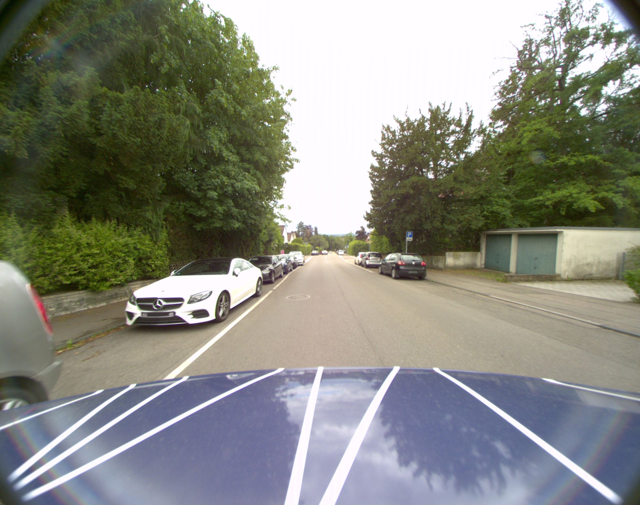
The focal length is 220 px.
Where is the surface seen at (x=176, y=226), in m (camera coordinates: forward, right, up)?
(9.19, -5.92, 1.17)

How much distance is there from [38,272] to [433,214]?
19.5 meters

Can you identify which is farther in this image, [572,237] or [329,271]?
[329,271]

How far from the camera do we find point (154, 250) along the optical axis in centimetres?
778

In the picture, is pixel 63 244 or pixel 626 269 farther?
pixel 626 269

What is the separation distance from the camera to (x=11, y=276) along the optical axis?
4.26 m

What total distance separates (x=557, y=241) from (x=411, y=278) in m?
6.87

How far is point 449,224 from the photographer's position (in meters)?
14.8

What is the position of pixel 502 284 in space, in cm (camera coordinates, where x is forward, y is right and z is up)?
(1066, 860, -139)

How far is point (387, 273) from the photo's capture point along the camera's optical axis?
44.4 feet

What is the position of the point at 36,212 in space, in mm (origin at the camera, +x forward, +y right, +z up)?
(4551, -5767, 850)

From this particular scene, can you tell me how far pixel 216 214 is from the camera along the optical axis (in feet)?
30.6

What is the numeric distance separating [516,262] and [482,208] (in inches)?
149

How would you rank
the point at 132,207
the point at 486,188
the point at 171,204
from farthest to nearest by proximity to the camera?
the point at 486,188, the point at 171,204, the point at 132,207

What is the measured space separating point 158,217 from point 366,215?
18.5m

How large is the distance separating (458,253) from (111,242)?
1812 cm

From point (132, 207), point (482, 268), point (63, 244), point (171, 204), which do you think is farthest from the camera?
point (482, 268)

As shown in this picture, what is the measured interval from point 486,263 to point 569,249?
5.23 m

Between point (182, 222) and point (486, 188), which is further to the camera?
point (486, 188)

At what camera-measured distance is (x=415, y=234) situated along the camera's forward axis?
19900 mm

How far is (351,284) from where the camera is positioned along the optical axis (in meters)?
11.0

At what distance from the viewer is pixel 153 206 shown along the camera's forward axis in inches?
305

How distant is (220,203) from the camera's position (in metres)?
9.82
